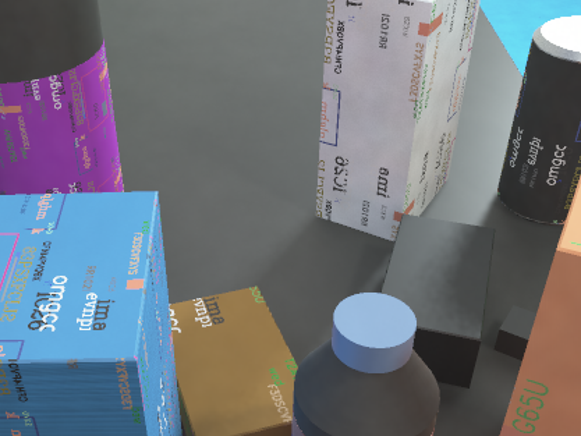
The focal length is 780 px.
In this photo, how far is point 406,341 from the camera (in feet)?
0.920

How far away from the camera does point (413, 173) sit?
50.5 cm

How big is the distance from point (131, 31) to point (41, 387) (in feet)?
2.146

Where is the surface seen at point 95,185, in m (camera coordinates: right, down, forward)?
(-0.108, -0.018, 0.424)

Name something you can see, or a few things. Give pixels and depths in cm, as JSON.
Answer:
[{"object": "bottle", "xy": [361, 433], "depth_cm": 28.7}]

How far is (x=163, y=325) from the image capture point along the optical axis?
29.2 cm

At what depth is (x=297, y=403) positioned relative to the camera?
30.3 cm

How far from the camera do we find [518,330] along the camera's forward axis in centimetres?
43.9

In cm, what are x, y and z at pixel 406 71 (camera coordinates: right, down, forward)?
(6.5, -8.3, 46.1)

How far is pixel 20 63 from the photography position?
0.364 metres

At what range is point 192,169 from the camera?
1.967 feet

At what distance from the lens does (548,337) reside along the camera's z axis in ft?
0.846
